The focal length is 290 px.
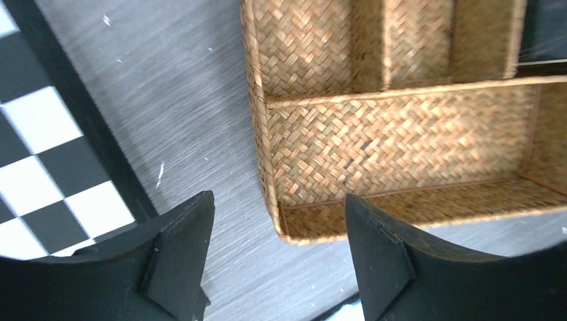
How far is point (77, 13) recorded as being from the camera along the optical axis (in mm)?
206

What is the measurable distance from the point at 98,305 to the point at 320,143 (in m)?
0.212

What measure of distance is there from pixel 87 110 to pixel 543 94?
372 millimetres

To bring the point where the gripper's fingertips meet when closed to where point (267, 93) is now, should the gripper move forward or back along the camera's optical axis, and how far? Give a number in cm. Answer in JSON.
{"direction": "forward", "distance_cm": 8.6}

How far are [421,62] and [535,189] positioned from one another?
15.2 centimetres

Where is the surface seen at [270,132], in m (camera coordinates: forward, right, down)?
(0.245, -0.011, -0.025)

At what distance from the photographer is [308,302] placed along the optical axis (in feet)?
0.996

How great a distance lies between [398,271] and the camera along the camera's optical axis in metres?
0.082

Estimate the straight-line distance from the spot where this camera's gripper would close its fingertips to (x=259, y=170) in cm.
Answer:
10.1

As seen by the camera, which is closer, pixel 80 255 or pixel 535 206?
pixel 80 255

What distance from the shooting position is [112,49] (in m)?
0.215

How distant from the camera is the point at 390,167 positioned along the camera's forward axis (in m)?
0.267

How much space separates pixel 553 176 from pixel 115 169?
364 millimetres

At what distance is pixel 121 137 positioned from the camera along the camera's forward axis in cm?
23.4

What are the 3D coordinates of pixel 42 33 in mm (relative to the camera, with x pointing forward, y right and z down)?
(194, -163, -86)

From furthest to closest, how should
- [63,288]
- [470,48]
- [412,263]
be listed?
[470,48] → [412,263] → [63,288]

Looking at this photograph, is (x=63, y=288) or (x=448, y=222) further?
(x=448, y=222)

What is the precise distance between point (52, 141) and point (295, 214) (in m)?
0.187

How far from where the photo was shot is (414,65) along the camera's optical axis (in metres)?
0.243

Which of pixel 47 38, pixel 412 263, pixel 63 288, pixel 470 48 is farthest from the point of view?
pixel 470 48

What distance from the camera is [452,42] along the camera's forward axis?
0.238 meters

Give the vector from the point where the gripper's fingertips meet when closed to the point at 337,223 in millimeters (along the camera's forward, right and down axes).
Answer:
(80, 46, 31)

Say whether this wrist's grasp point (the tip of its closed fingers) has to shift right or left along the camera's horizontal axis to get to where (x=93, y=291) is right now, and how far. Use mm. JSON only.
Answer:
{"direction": "left", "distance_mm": 33}

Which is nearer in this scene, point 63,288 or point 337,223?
point 63,288

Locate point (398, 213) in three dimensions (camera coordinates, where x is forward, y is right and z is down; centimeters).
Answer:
(23.5, 9.4, 4.3)

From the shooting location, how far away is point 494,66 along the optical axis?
0.199 m

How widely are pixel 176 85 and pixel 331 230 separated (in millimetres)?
165
